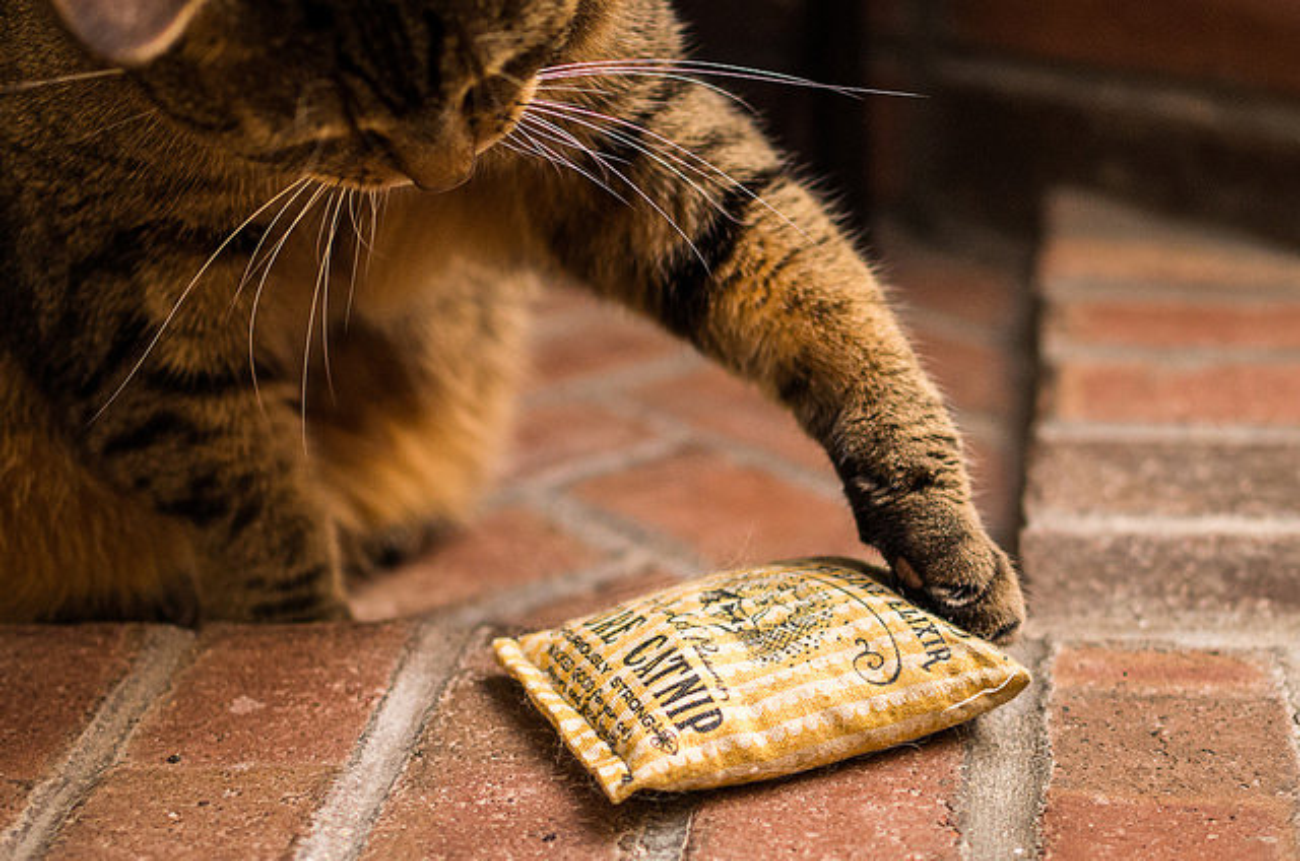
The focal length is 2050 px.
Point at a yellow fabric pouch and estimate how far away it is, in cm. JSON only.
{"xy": [754, 677], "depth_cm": 43.7}
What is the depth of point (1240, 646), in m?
0.486
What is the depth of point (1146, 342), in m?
0.653
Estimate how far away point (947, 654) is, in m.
0.446
